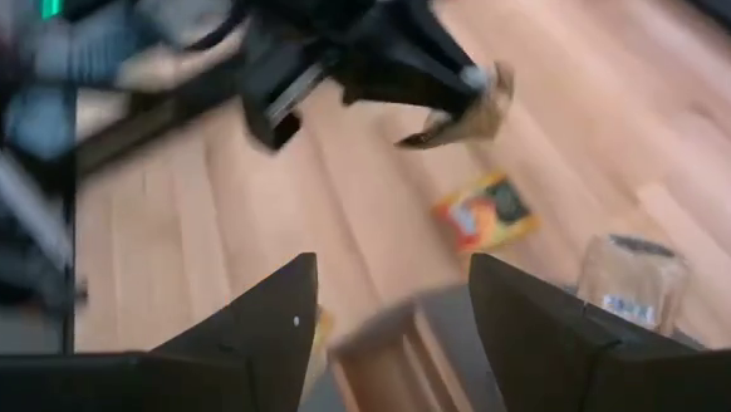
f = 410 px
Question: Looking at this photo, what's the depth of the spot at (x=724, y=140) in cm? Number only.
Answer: 33.3

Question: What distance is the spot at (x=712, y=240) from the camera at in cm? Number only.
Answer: 30.7

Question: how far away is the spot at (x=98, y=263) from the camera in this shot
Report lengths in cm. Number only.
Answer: 47.8

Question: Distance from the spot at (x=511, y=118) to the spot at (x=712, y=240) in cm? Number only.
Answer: 18.6

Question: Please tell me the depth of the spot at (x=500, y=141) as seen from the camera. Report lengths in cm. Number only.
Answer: 39.1

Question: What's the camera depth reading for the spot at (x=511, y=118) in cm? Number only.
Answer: 39.8

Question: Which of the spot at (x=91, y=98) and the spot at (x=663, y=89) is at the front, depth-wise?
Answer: spot at (x=663, y=89)

